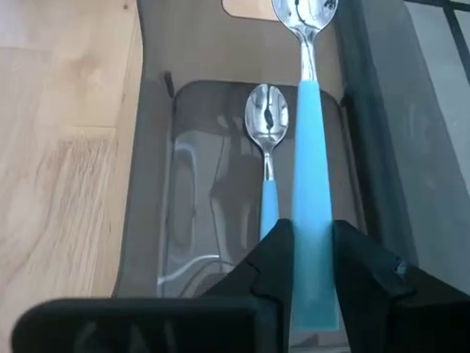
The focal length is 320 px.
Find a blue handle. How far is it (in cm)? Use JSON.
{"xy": [313, 315], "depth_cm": 9.0}
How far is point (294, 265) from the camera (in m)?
0.10
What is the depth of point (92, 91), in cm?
20.9
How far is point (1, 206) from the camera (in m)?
0.17
